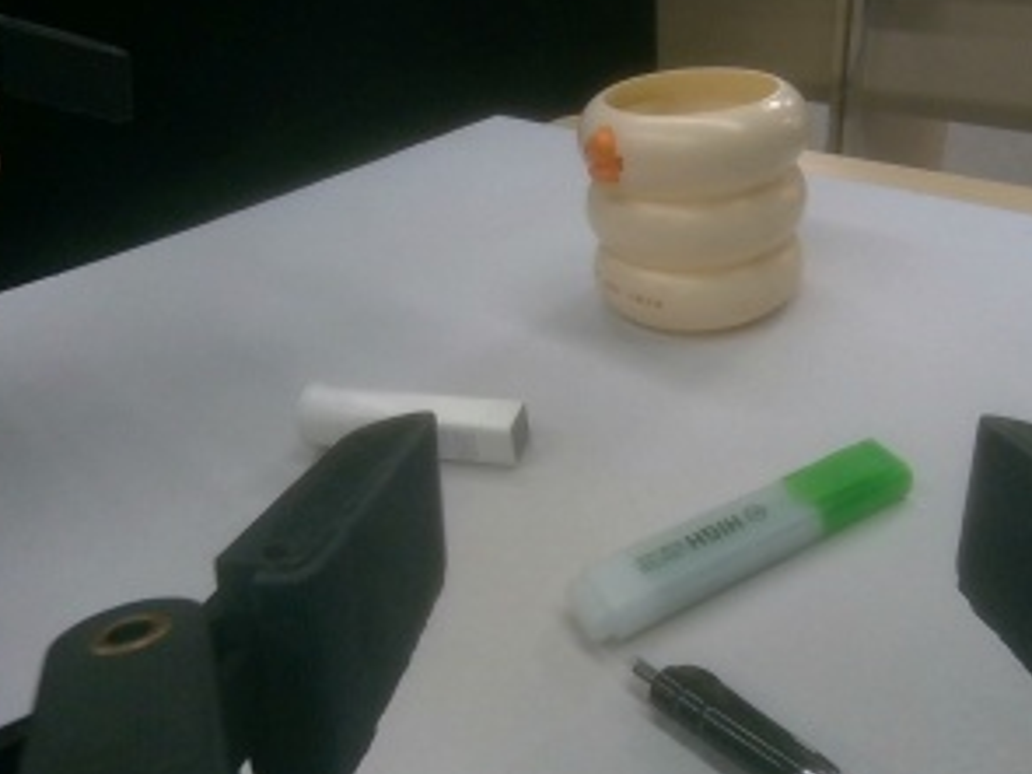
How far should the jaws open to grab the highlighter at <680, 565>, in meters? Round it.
I'd say 0.02 m.

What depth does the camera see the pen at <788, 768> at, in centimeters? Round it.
About 18 cm.

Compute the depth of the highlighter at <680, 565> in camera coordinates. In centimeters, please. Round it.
Maybe 23 cm.

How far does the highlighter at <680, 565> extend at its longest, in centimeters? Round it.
I'd put the highlighter at <680, 565> at 12 cm.

